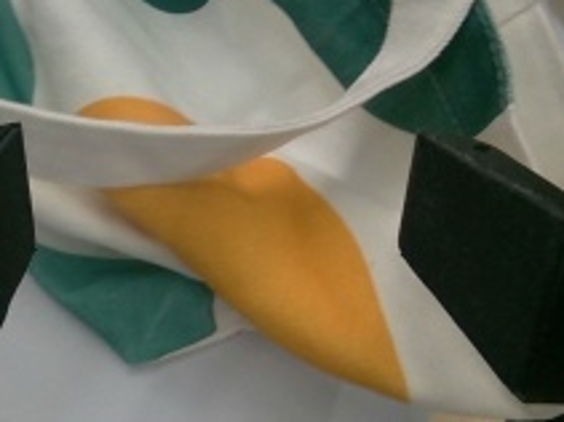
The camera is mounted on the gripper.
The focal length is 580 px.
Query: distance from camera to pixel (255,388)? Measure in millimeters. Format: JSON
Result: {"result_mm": 215}
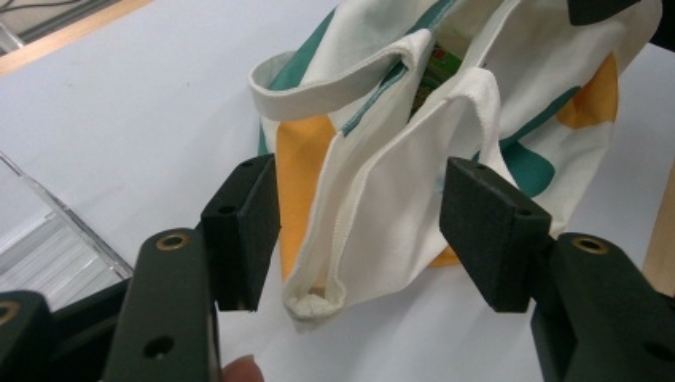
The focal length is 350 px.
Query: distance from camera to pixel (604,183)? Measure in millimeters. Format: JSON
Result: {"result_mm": 274}
